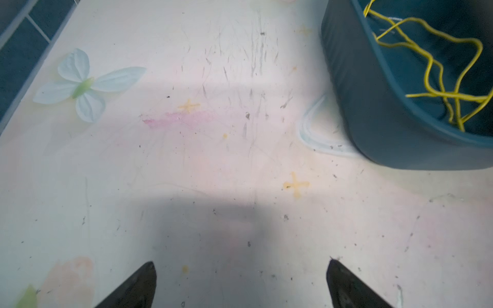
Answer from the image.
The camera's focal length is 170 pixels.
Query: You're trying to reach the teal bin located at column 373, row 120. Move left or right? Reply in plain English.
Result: I'd say right.
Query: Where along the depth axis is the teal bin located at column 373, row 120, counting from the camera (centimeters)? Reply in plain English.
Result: I'd say 13.9 cm.
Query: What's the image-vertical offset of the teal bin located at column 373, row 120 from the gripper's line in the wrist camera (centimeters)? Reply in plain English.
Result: Around 5.8 cm up, I think.
